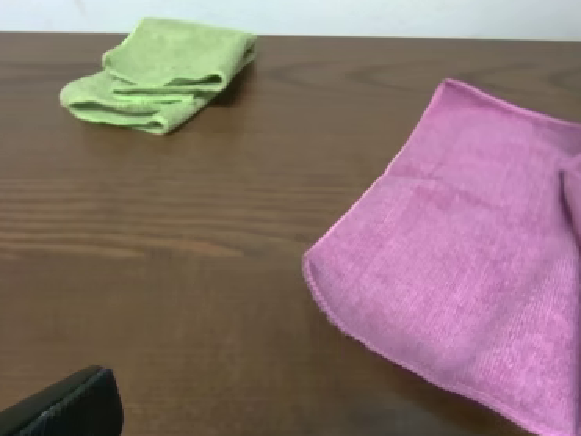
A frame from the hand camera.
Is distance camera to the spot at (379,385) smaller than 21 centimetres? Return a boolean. false
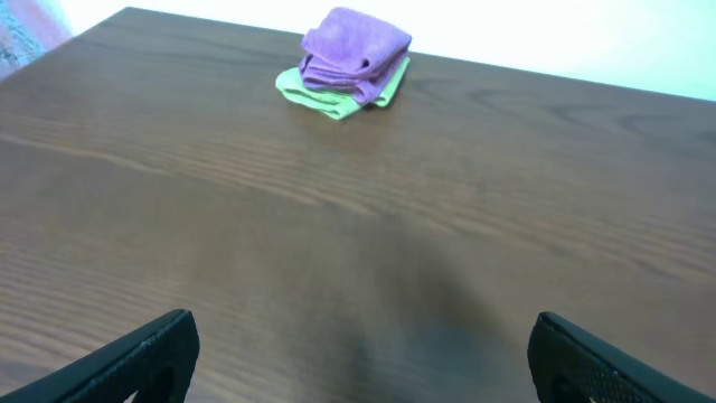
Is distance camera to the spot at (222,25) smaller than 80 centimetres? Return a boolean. true
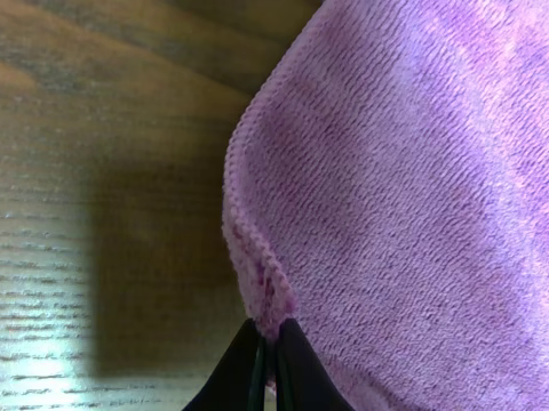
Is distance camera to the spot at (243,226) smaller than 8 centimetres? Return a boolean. false
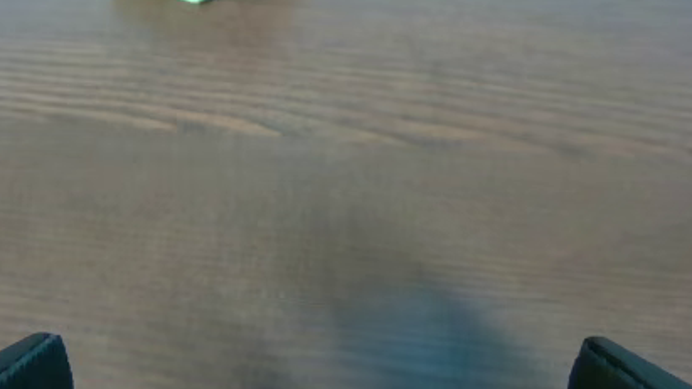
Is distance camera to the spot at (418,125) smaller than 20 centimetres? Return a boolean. false
